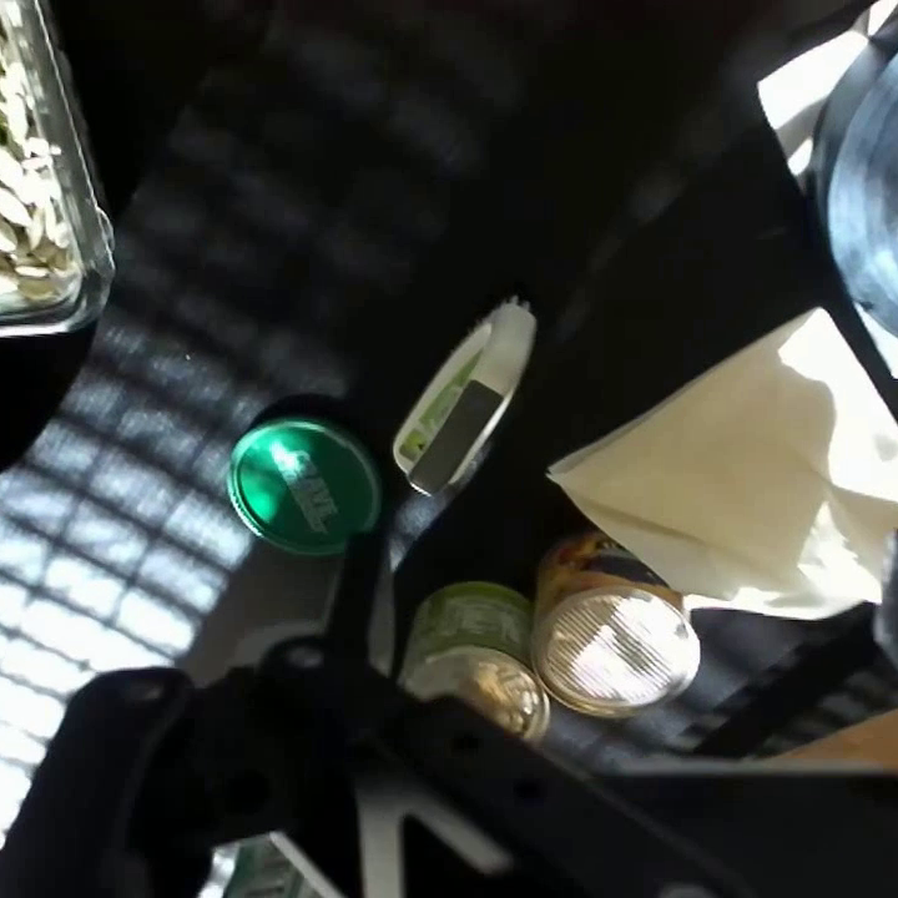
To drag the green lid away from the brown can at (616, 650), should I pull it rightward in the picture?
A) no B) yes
A
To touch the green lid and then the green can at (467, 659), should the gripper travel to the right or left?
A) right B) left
A
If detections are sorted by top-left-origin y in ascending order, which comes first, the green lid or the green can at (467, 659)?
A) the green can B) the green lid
B
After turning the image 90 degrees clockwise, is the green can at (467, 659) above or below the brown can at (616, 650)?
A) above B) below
A
